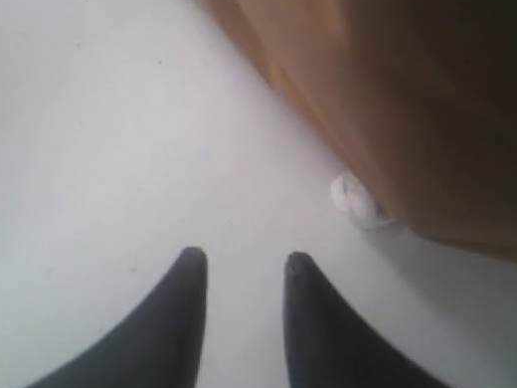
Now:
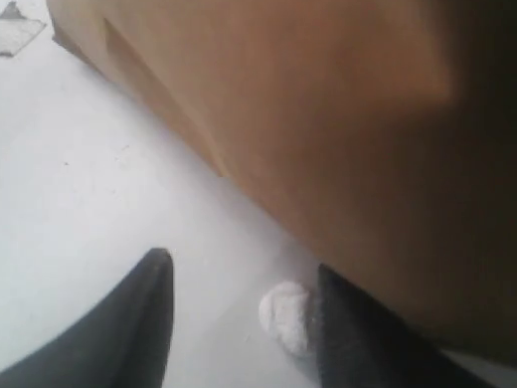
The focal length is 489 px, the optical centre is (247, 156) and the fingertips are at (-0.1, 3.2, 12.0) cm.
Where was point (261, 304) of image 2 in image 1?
[332, 186]
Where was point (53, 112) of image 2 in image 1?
[141, 15]
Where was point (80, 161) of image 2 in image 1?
[166, 61]
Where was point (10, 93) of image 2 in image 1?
out of view
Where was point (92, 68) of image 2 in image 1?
out of view
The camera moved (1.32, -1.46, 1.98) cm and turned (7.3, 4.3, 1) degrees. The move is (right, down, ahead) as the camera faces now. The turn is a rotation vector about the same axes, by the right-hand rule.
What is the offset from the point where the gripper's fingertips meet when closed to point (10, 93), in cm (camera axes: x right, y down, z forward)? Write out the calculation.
Match in image 1: out of view, so can't triangulate
Estimated depth ≈ 17.7 cm
Right of the camera = (x - centre x) * depth / focal length = (10 - 247) * 17.7 / 489 = -8.6 cm
Down from the camera = (y - centre y) * depth / focal length = (93 - 156) * 17.7 / 489 = -2.3 cm
From the fingertips = (right, down, depth) - fingertips = (-8.6, -2.3, 17.7) - (-0.1, 3.2, 12.0) = (-8.5, -5.5, 5.7) cm
Between the fingers? no
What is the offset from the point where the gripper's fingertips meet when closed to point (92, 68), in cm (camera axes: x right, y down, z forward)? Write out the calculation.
Match in image 1: out of view, so can't triangulate
Estimated depth ≈ 17.9 cm
Right of the camera = (x - centre x) * depth / focal length = (92 - 247) * 17.9 / 489 = -5.7 cm
Down from the camera = (y - centre y) * depth / focal length = (68 - 156) * 17.9 / 489 = -3.2 cm
From the fingertips = (right, down, depth) - fingertips = (-5.7, -3.2, 17.9) - (-0.1, 3.2, 12.0) = (-5.6, -6.4, 5.9) cm
Between the fingers? no
